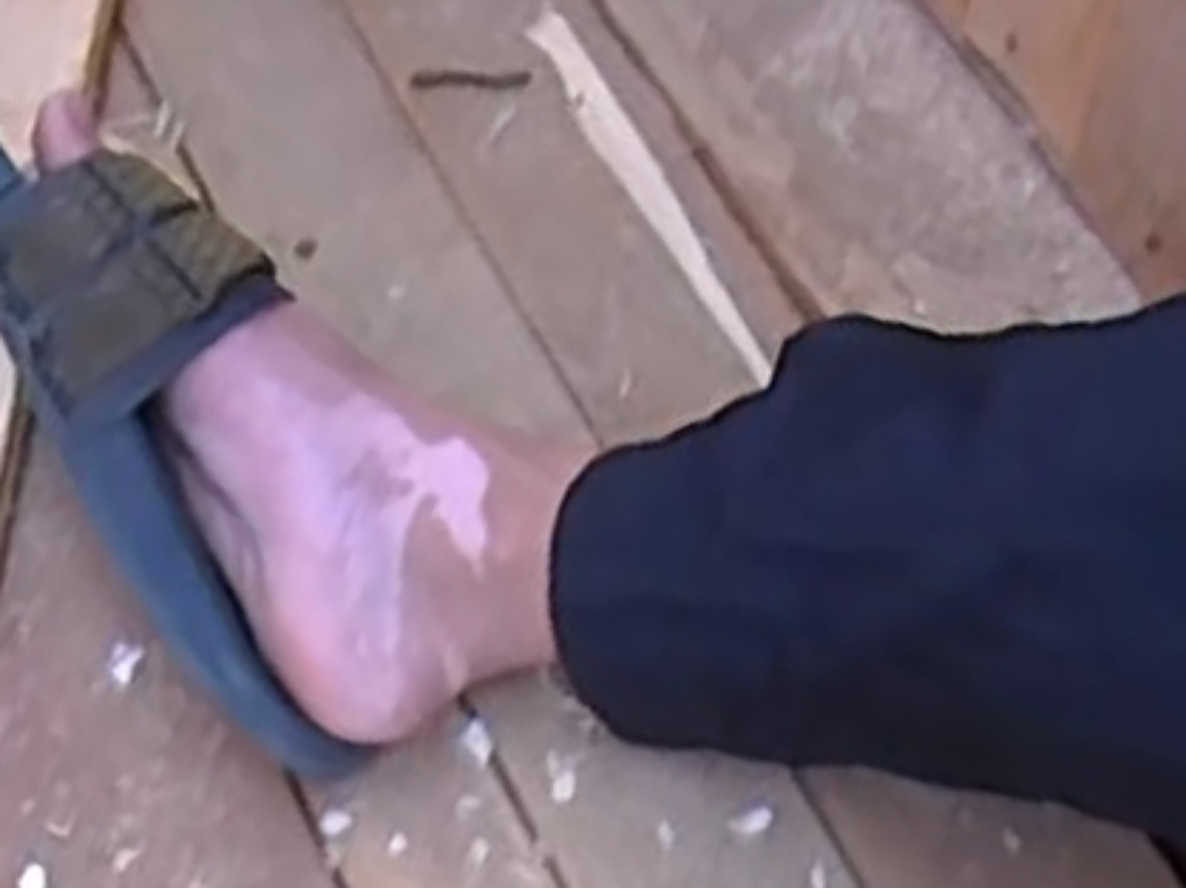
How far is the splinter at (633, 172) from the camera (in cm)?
83.1
